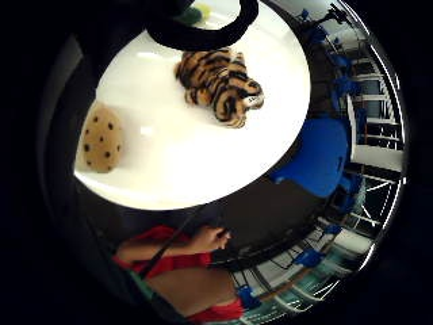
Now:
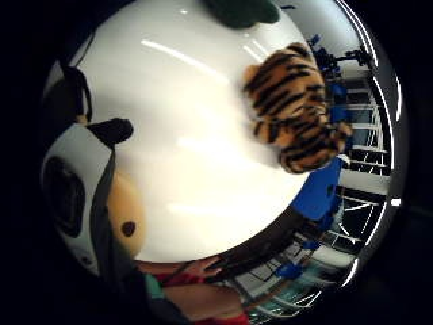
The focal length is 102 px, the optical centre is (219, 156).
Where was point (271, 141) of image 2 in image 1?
[196, 103]
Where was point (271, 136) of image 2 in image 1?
[193, 99]
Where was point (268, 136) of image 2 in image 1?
[192, 99]
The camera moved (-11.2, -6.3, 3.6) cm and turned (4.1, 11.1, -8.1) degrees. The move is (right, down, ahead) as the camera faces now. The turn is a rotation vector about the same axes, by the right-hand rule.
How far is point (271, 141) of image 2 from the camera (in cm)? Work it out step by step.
In image 1: (196, 103)
Lens distortion: too large to triangulate
Depth ≈ 10.2 cm
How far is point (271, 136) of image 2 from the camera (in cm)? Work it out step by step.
In image 1: (193, 99)
Lens distortion: too large to triangulate
Depth ≈ 9.8 cm
